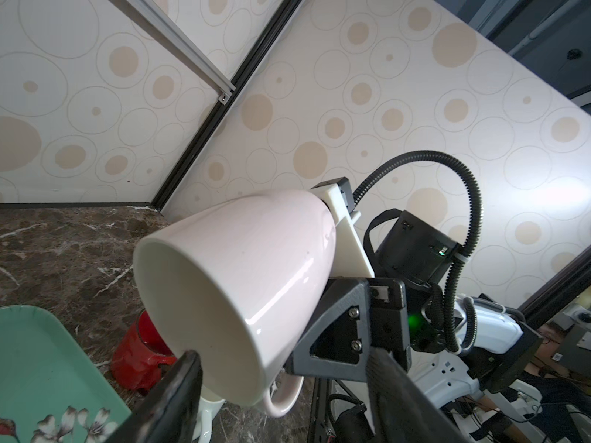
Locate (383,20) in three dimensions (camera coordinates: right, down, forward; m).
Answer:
(0.240, -0.521, 0.697)

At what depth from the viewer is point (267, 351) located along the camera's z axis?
0.090m

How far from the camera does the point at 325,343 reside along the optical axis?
0.189 meters

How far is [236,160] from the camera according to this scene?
804 mm

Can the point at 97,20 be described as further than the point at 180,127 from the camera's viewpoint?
No

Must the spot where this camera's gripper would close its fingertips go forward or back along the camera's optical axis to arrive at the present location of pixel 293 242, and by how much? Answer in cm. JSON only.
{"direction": "forward", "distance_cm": 1.9}

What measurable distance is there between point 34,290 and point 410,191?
0.829m

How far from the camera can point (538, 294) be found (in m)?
0.679

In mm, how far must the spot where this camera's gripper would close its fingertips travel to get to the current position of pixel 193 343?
51

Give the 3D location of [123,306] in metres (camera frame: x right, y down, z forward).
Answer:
(-0.322, 0.150, 0.448)

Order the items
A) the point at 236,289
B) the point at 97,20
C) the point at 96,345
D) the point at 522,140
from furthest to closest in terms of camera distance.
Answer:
the point at 522,140 → the point at 97,20 → the point at 96,345 → the point at 236,289

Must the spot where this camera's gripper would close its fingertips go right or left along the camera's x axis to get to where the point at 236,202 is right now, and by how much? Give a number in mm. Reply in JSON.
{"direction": "left", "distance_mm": 25}

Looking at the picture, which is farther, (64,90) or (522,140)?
(522,140)

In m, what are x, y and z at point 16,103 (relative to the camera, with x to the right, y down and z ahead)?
(-0.457, -0.182, 0.381)

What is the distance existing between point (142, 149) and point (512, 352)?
0.872 m

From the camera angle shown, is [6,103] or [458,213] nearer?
[6,103]

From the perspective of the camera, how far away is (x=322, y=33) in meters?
0.728

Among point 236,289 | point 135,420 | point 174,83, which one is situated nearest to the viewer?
point 135,420

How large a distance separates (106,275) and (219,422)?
0.334m

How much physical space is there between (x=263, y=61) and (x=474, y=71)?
58.0cm

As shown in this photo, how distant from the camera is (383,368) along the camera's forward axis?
0.271 feet

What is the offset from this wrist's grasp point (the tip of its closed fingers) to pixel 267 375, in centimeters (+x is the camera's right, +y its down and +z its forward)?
(-0.6, 0.4, -0.1)

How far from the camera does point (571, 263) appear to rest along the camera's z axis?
0.665 metres

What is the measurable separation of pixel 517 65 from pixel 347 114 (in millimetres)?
422

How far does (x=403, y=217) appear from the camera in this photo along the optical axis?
261 mm

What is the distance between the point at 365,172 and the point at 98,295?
68.8 cm

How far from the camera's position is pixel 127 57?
1.555 ft
